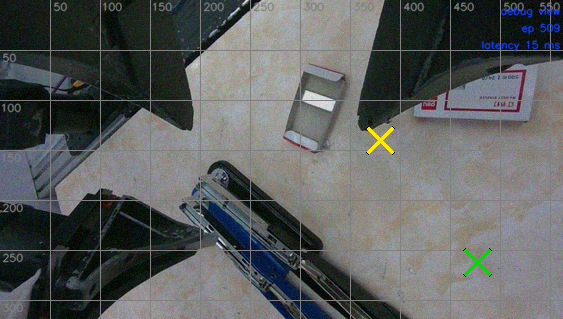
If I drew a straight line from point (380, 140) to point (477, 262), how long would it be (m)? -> 0.12
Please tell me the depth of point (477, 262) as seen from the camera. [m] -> 0.21
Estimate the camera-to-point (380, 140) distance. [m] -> 0.24
